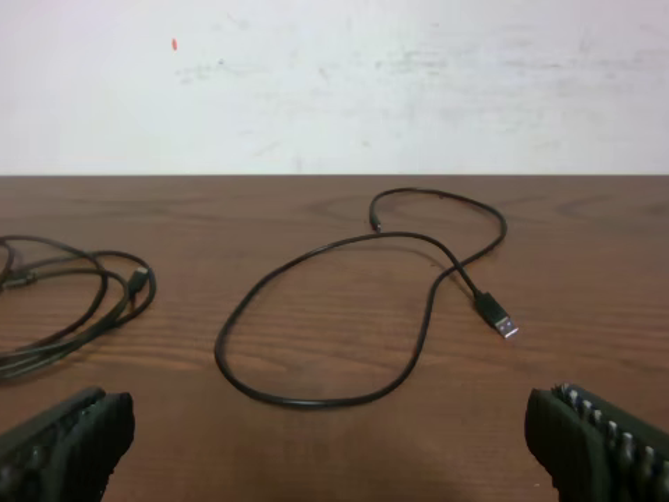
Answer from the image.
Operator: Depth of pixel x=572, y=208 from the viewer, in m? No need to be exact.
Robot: ~0.53 metres
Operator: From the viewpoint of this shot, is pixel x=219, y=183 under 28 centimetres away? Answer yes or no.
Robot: no
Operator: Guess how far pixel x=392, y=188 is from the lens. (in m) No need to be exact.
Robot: ~0.57 metres
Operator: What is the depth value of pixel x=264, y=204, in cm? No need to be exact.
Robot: ~54 centimetres
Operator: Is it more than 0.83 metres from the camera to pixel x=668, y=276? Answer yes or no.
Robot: no
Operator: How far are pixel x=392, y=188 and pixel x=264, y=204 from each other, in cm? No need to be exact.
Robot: ~16 centimetres
